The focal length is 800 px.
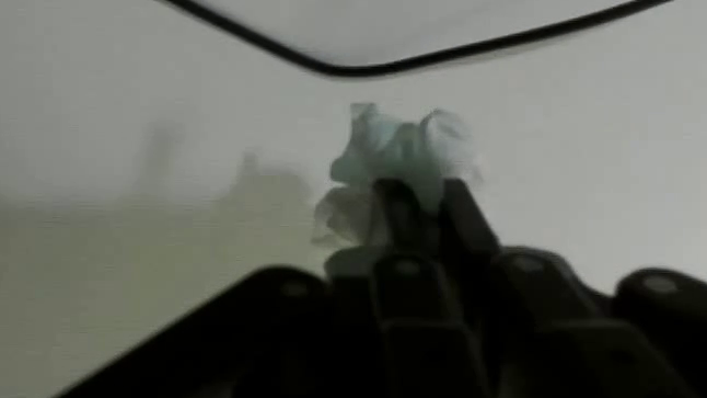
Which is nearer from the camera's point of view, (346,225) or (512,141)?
(346,225)

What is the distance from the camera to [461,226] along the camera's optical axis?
14.9 cm

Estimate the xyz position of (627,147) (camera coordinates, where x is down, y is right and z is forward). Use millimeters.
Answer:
(-18, 92, 285)

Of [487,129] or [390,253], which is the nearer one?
[390,253]

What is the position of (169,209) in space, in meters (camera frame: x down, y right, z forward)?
(0.004, -0.070, 0.299)

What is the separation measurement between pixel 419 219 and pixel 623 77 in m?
0.14

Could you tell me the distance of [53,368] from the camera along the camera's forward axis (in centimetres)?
34.8

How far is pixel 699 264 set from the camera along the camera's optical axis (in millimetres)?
315

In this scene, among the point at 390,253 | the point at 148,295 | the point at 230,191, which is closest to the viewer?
the point at 390,253

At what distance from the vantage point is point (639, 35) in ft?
0.85

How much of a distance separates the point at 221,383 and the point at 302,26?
0.17m

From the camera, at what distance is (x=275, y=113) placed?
0.28m

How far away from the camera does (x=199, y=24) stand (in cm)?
25.4

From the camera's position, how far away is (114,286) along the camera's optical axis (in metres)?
0.32

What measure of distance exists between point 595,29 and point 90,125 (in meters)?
0.17

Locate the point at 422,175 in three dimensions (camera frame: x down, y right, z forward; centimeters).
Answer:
(-0.5, 1.4, 16.6)

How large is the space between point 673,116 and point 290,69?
0.419ft

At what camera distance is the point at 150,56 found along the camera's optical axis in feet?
0.85

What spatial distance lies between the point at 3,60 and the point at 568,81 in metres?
0.19

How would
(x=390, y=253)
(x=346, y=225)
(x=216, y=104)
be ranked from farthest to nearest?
(x=216, y=104)
(x=346, y=225)
(x=390, y=253)

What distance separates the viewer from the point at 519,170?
0.29 m

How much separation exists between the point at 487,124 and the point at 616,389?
189 millimetres
